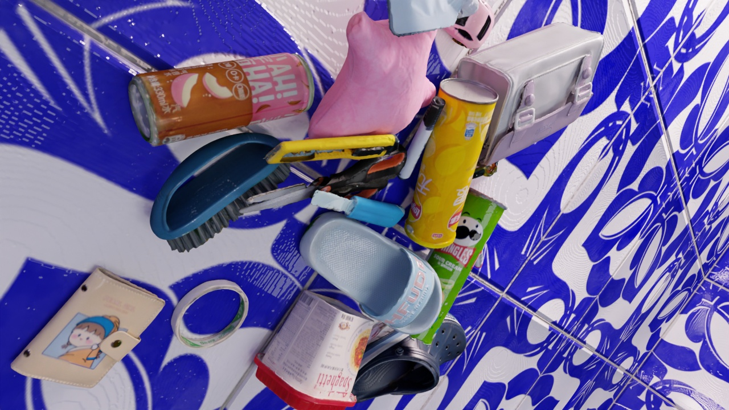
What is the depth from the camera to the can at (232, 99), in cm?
44.9
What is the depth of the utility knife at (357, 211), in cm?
60.6
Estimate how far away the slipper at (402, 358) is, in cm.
84.0
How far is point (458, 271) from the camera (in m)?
0.738
